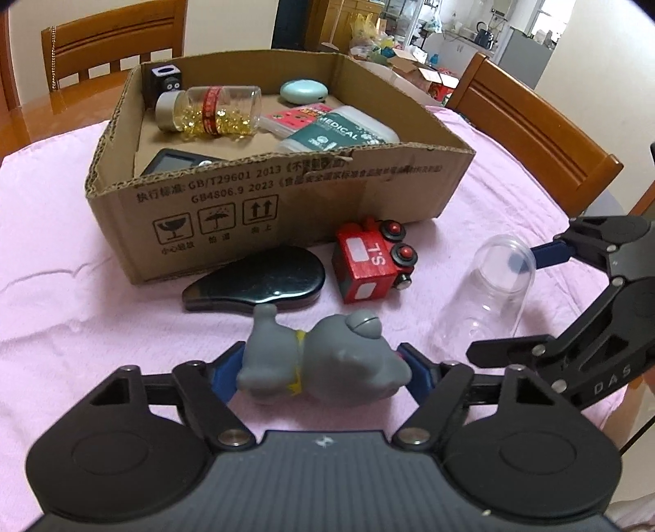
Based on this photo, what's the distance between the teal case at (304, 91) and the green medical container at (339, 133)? 14.8 cm.
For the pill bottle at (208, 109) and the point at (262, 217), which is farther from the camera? The pill bottle at (208, 109).
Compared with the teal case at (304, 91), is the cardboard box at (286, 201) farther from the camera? No.
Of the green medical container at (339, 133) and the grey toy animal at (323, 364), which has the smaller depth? The grey toy animal.
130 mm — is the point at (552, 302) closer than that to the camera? No.
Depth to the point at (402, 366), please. 11.3 cm.
